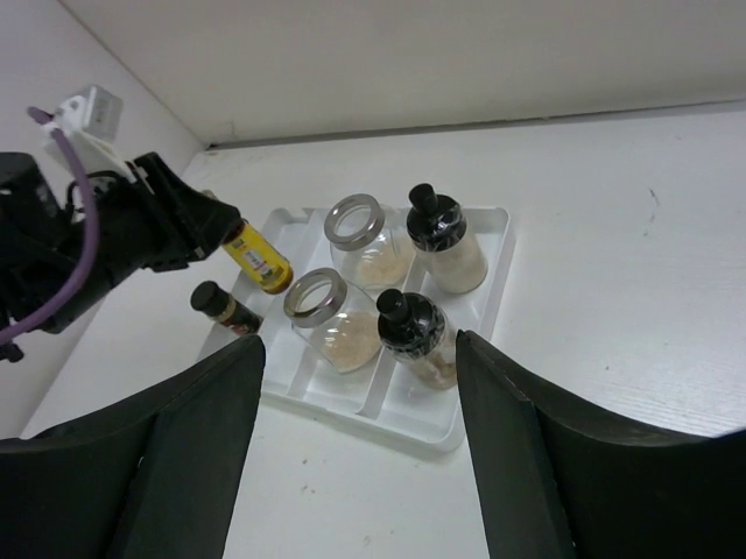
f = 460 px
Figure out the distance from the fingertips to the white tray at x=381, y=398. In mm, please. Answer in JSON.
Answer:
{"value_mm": 363}
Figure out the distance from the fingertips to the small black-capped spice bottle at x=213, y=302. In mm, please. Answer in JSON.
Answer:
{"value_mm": 435}
